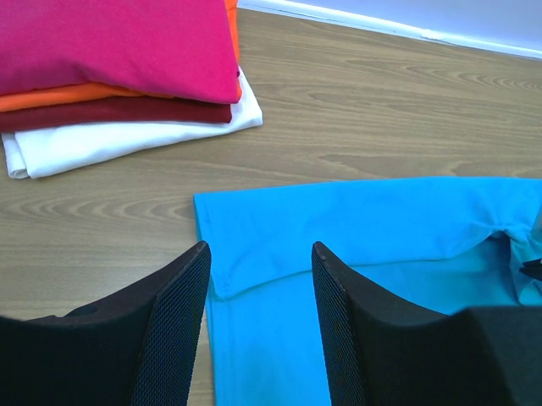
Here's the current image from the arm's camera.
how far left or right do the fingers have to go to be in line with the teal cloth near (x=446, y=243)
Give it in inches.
8.5 in to the right
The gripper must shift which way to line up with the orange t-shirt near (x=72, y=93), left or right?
Left
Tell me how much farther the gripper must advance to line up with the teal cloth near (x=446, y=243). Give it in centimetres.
13.9 cm
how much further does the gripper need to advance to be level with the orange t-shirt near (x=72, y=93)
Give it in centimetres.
19.2 cm
